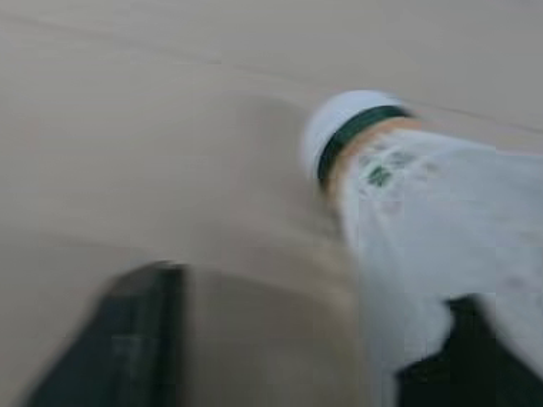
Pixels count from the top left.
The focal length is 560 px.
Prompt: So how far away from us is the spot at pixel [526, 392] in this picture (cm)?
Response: Approx. 6.8 centimetres.

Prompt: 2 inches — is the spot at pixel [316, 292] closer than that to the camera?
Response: No.

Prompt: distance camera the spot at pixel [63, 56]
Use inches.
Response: Approx. 6.1 inches.

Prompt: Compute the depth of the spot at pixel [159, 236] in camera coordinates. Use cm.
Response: Approx. 11.9 centimetres.

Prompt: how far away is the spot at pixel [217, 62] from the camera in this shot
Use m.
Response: Approx. 0.169 metres.

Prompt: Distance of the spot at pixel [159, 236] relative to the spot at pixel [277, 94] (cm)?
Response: Approx. 6.4 centimetres.

